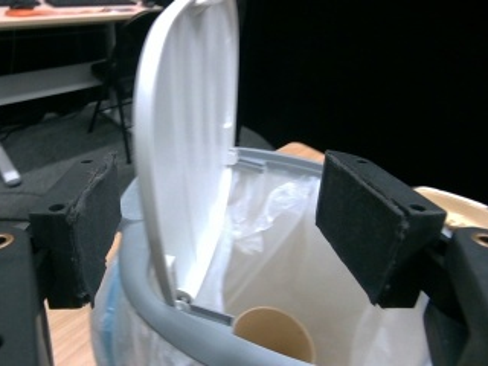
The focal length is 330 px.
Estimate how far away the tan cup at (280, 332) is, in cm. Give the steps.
Actual size: about 6.8 cm
Edge pixels: (238, 316), (312, 344)
Size in the image = sqrt((312 - 238)^2 + (344 - 316)^2) = 79 px
Distance from the camera = focal length * actual size / size in the image = 330 * 6.8 / 79 = 28.4 cm
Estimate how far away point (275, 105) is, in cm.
158.7
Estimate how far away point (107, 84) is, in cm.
176.6
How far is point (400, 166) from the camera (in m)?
1.16
